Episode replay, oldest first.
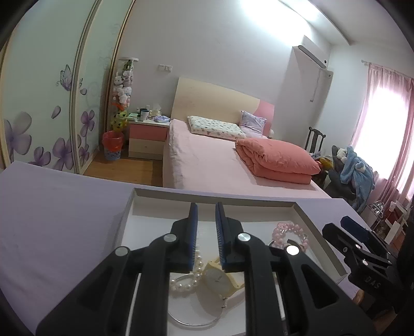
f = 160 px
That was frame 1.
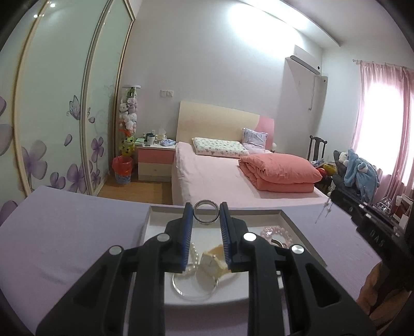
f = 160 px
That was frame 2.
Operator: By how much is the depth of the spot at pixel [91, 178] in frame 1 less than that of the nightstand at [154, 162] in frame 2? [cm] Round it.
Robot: 160 cm
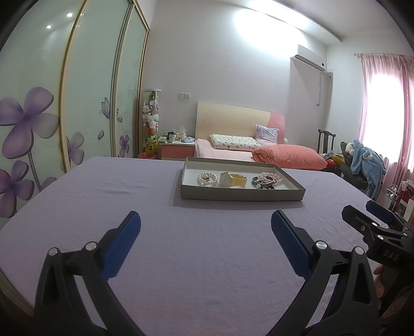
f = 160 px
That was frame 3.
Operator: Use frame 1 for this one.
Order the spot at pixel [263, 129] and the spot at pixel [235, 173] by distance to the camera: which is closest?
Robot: the spot at pixel [235, 173]
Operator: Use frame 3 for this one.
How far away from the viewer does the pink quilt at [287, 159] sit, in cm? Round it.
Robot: 129 cm
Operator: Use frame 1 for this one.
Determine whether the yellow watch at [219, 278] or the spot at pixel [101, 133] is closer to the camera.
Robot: the yellow watch at [219, 278]
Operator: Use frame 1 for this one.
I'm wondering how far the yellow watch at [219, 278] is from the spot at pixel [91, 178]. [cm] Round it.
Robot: 28 cm
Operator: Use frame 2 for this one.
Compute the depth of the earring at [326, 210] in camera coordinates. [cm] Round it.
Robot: 45 cm
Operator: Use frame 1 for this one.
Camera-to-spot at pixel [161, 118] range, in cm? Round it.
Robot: 175 cm
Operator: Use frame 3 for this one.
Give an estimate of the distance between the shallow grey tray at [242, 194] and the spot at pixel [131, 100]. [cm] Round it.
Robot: 202 cm
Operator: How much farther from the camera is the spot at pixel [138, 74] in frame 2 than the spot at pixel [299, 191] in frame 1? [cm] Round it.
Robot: 58 cm
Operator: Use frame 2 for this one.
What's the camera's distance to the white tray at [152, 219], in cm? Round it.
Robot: 31 cm
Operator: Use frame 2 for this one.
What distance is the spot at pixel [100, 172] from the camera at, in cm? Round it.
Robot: 154 cm
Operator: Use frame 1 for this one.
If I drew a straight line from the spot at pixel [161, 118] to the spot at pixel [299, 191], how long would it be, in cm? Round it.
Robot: 163 cm
